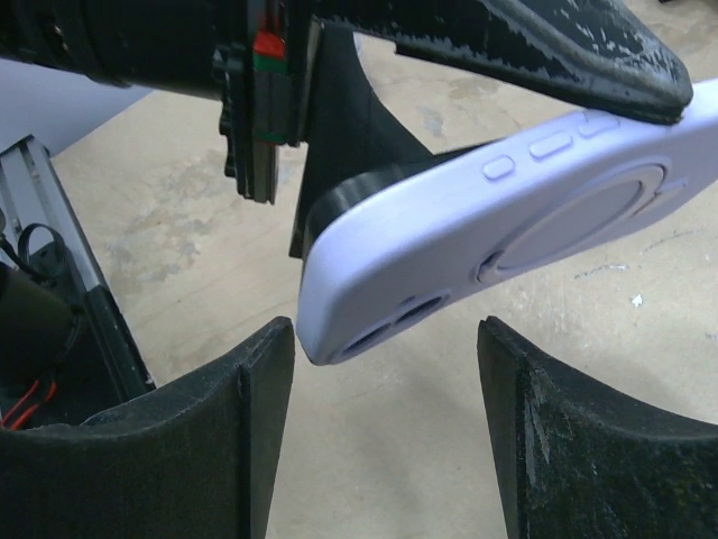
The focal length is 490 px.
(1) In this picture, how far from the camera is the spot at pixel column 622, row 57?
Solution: roughly 3.7in
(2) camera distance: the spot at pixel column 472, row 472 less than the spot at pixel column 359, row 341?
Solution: no
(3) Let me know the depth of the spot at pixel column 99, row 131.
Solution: roughly 19.8in
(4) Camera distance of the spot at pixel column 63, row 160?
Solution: roughly 19.4in
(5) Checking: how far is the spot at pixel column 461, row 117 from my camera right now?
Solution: roughly 13.9in
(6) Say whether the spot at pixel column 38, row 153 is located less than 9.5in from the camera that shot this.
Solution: no
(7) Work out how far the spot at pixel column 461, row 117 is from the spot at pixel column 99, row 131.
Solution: roughly 14.5in
